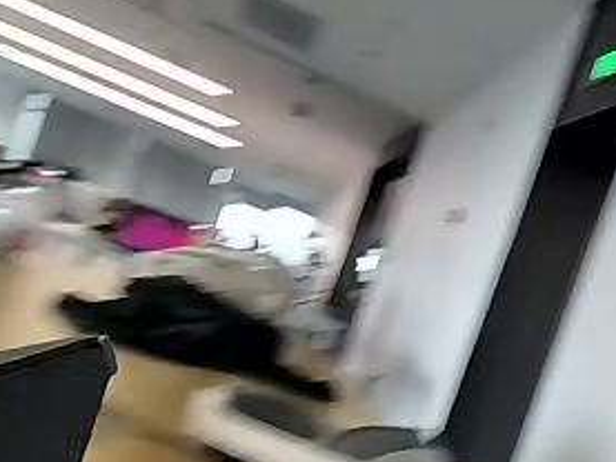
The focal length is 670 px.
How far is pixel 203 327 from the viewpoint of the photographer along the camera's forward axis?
3.949 feet

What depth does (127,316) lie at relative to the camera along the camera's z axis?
1220mm

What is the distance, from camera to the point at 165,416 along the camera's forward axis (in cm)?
77.5

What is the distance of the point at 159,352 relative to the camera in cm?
111.2

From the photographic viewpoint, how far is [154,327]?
118.9 centimetres

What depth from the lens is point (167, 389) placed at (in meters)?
0.894

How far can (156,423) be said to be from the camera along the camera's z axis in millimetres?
745

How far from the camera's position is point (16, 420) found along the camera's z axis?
93 millimetres
